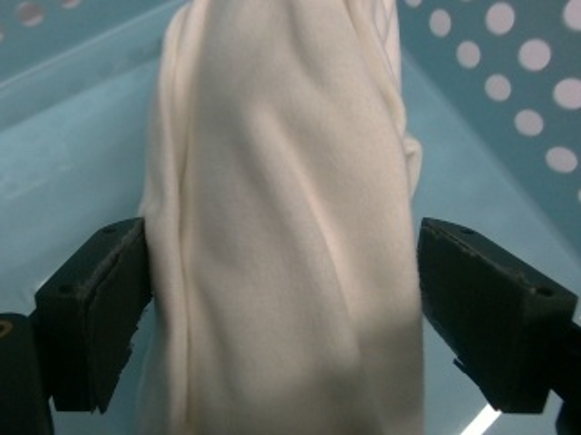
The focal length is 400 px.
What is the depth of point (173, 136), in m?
0.09
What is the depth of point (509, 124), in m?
0.13
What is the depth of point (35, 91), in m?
0.15
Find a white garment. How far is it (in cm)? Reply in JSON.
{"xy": [285, 356], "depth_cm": 6.7}
